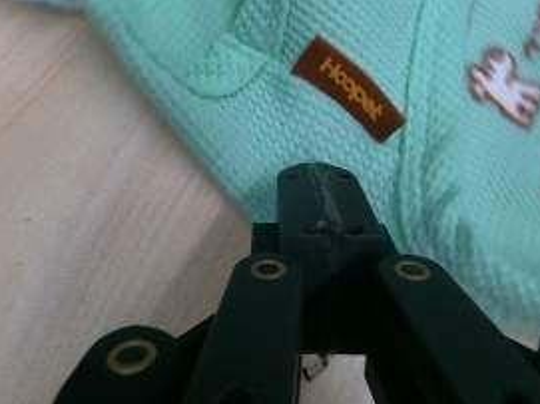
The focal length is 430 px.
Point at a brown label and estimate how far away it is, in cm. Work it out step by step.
Location: (323, 66)
Opposite edges: (305, 53), (397, 126)
Size in the image = √((397 - 305)² + (126 - 53)²) = 117 px
Actual size ≈ 2.7 cm
Depth = focal length · actual size / size in the image = 430 · 2.7 / 117 = 9.9 cm
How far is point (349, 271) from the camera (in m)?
0.076
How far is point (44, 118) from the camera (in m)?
0.115
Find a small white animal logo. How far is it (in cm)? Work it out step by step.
Location: (517, 94)
Opposite edges: (482, 64), (534, 119)
Size in the image = √((534 - 482)² + (119 - 64)²) = 76 px
Actual size ≈ 1.9 cm
Depth = focal length · actual size / size in the image = 430 · 1.9 / 76 = 10.8 cm
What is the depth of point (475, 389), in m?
0.047
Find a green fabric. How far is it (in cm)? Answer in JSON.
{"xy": [212, 6], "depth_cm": 10.3}
